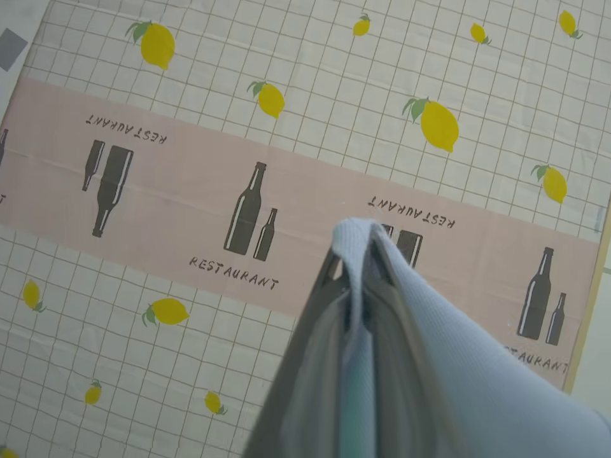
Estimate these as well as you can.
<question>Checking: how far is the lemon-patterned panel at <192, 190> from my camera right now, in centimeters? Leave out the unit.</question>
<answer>62.2</answer>
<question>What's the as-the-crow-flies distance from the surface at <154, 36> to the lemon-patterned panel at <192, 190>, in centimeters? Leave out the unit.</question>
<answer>32.0</answer>
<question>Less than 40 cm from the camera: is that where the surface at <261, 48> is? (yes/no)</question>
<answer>no</answer>
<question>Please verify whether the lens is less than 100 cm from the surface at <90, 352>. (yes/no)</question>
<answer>yes</answer>
